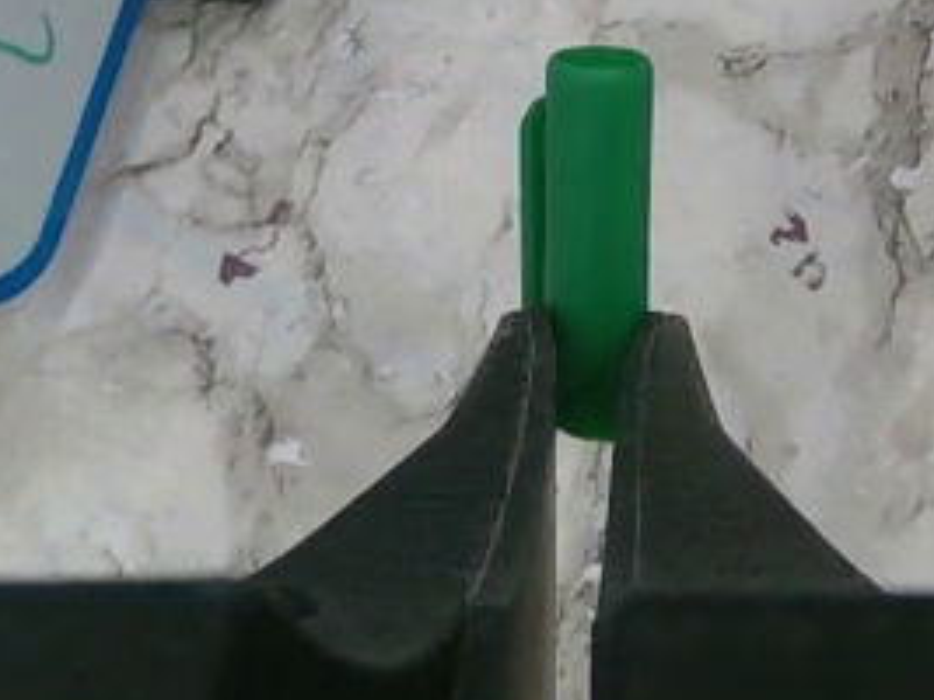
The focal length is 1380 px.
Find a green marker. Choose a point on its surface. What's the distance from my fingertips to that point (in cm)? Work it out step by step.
Where the fingertips would meet: pixel (603, 349), depth ≈ 14.9 cm
Green marker: pixel (589, 138), depth ≈ 13.9 cm
Forward = object depth - fingertip depth = 13.9 - 14.9 = -1.0 cm
Right of the fingertips ≈ -0.1 cm
Down from the fingertips ≈ -2.2 cm
Total distance = √(forward² + right² + down²) = √((-1.0)² + (-0.1)² + (-2.2)²) = 2.4 cm
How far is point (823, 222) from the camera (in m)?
0.348
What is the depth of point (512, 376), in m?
0.123
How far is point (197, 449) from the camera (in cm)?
31.6
